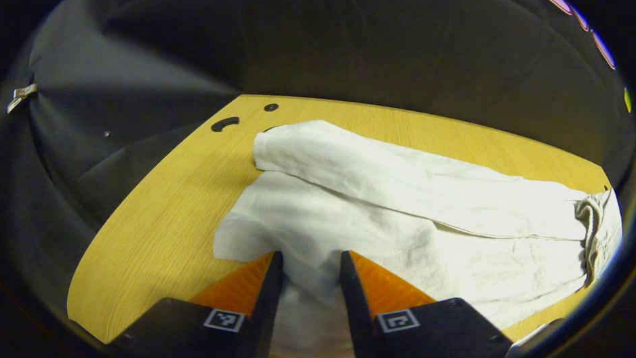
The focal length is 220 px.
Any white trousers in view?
yes
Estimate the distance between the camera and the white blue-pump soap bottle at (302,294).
no white blue-pump soap bottle in this image
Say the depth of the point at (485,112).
about 263 mm
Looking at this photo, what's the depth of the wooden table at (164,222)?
about 163 mm
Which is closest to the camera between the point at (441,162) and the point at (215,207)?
the point at (215,207)
